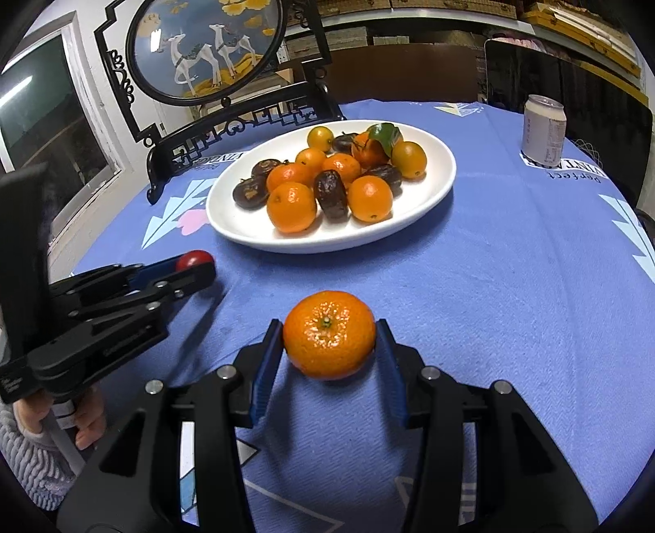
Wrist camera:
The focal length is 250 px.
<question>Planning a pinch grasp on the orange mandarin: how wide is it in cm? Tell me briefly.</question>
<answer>The orange mandarin: about 4.2 centimetres.</answer>
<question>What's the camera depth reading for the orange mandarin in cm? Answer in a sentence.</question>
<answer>It's 10.3 centimetres away.</answer>
